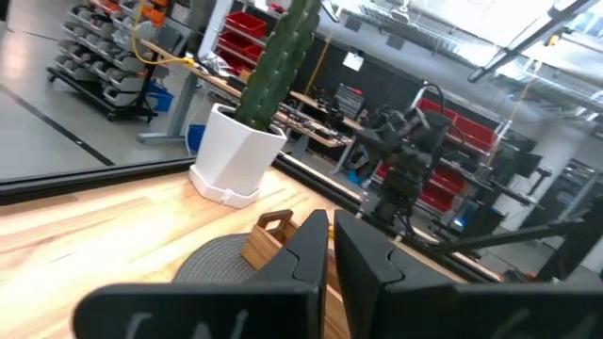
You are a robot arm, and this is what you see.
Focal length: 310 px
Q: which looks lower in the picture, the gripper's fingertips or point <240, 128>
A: The gripper's fingertips.
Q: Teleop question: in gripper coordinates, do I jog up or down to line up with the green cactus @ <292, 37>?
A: Up.
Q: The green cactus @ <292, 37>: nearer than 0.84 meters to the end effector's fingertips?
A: Yes.
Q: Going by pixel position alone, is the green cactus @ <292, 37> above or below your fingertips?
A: Above.
